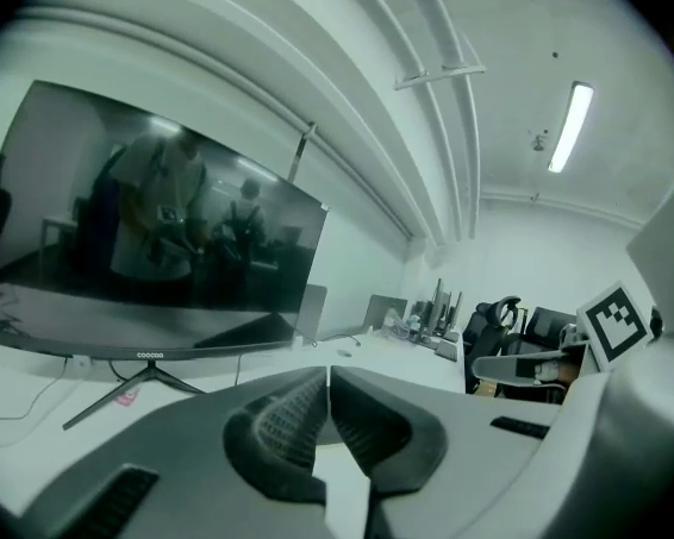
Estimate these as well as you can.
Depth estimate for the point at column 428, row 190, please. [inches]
63.8 inches
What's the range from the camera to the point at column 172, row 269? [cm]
21.5 centimetres
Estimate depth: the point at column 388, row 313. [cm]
115.0 centimetres
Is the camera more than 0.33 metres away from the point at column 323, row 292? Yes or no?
yes
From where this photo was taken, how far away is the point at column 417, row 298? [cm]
228.6 centimetres
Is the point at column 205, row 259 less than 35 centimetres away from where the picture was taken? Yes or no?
yes
